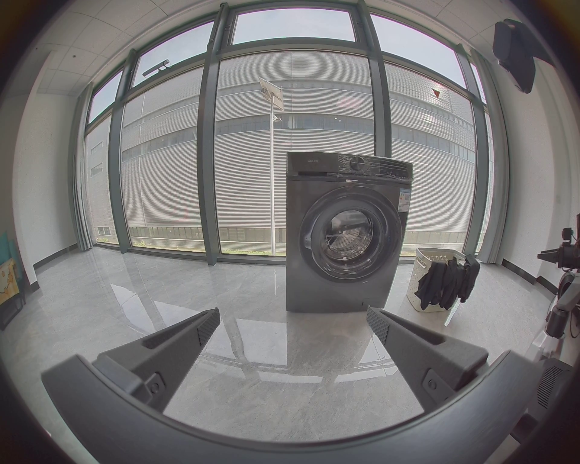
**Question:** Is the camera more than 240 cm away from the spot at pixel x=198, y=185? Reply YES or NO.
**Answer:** NO

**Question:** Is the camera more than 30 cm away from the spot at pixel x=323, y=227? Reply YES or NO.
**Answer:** YES

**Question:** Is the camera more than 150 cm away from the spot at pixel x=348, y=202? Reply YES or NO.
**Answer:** NO

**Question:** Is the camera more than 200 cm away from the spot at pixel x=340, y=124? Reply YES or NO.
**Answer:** NO

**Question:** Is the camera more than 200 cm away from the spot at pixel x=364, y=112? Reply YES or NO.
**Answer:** NO

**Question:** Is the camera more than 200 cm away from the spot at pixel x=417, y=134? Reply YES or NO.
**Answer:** NO

